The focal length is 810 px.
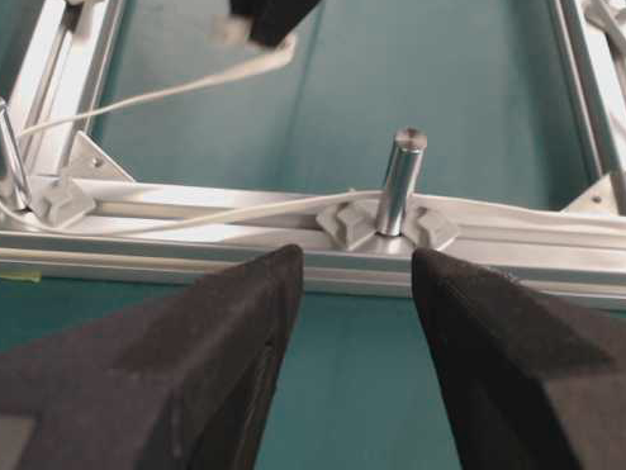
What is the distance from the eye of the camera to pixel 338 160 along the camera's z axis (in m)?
0.38

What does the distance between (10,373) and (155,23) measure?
1.235 feet

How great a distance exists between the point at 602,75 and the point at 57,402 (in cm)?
37.8

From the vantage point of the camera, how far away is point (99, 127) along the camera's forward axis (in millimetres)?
379

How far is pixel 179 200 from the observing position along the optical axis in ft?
1.06

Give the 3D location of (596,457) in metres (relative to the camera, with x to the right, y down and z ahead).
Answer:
(0.023, 0.018, 0.064)

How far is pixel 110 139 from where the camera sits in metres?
0.38

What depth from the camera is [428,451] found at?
296 mm

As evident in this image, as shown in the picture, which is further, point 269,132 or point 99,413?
point 269,132

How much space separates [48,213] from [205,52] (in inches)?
5.62

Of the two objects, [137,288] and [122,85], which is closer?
[137,288]

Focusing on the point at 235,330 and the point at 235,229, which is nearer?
the point at 235,330

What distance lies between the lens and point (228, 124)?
0.39 meters

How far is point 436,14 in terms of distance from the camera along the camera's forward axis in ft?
1.49

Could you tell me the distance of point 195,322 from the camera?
0.09 m

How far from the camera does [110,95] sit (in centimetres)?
39.2

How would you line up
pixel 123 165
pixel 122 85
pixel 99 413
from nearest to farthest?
pixel 99 413 → pixel 123 165 → pixel 122 85

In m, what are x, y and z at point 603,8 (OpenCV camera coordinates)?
(0.151, -0.118, 0.415)

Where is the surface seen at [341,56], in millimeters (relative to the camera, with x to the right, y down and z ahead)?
(15, -94, 425)

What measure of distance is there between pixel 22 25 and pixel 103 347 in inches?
14.82

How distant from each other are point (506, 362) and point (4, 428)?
0.161 ft

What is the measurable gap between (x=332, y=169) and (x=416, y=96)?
69 mm

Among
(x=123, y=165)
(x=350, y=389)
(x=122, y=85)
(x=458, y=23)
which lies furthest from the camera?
(x=458, y=23)
